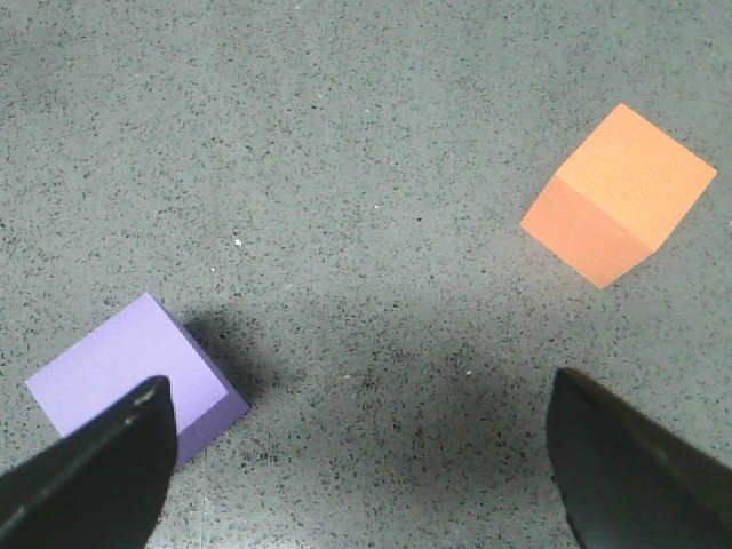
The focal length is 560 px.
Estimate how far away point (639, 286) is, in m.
0.327
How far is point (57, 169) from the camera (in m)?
0.337
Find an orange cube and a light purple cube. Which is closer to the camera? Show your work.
Orange cube: pixel (609, 208), depth ~ 27.5 cm
Light purple cube: pixel (141, 343), depth ~ 24.4 cm
Depths: 24.4 < 27.5
Closer to the camera: light purple cube
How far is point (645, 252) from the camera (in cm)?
27.3
